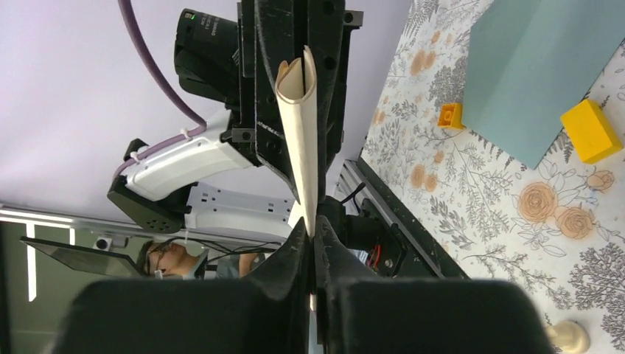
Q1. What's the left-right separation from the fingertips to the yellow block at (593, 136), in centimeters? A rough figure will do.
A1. 23 centimeters to the right, more or less.

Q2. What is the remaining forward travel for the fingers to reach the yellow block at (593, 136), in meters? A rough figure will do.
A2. Around 0.11 meters forward.

